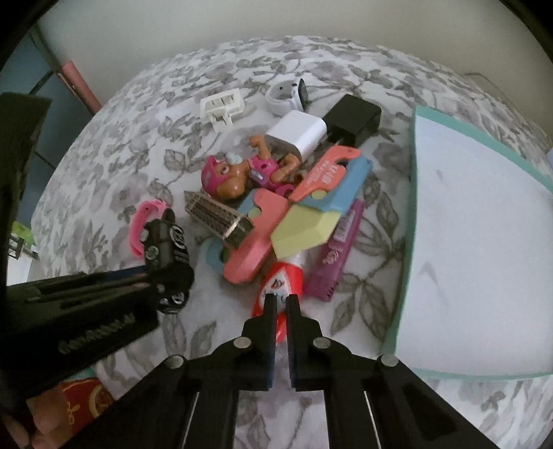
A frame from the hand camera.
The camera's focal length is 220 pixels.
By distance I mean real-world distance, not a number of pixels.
The estimated distance from the spot at pixel (373, 350) to the spot at pixel (234, 109) is 10 inches.
The spot at pixel (339, 278) appears at a camera distance of 6 inches.
The distance of the spot at pixel (266, 115) from the spot at pixel (204, 404) is about 10 inches.
The spot at pixel (350, 88) is at a depth of 9 inches.
Of the spot at pixel (373, 350) and the spot at pixel (204, 404), the one farther from the camera is the spot at pixel (373, 350).
The spot at pixel (234, 109) has a depth from the camera of 9 inches.
Measured point to point, the spot at pixel (339, 278) and the spot at pixel (350, 88) are 9 inches apart.
